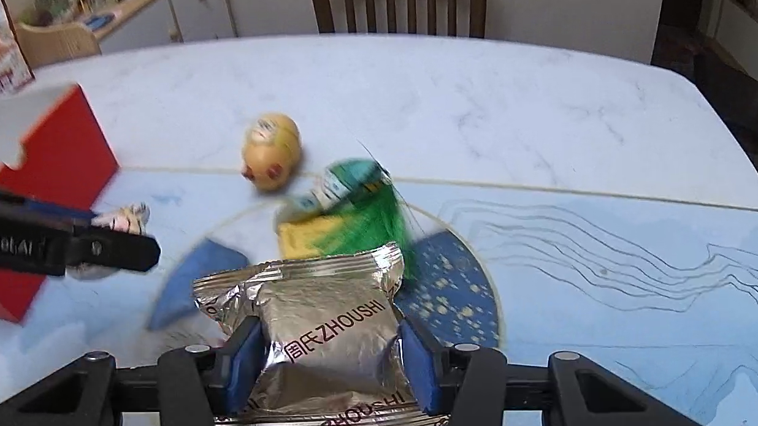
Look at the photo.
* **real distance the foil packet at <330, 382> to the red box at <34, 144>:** 0.343 m.
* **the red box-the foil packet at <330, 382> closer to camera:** The foil packet.
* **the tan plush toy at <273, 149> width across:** 0.049 m.
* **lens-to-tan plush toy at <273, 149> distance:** 0.369 m.
